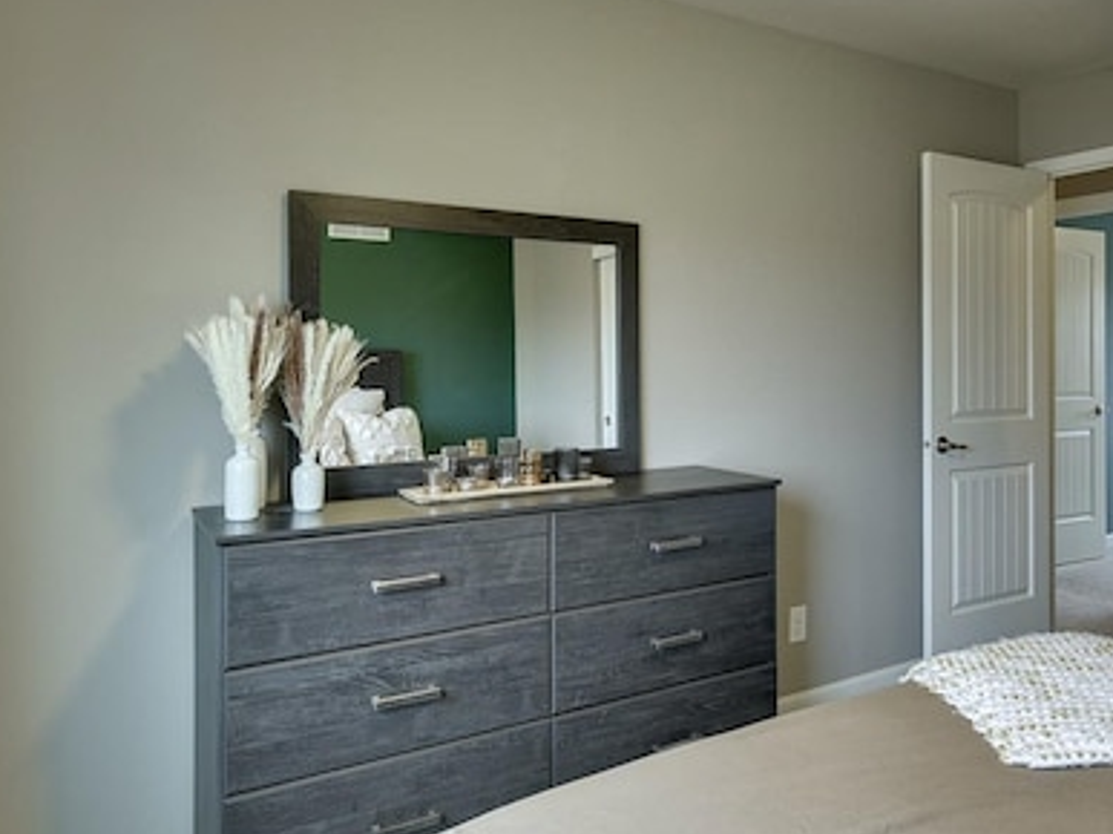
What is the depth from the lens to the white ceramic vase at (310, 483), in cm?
213.7
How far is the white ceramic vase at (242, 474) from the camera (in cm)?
201.4
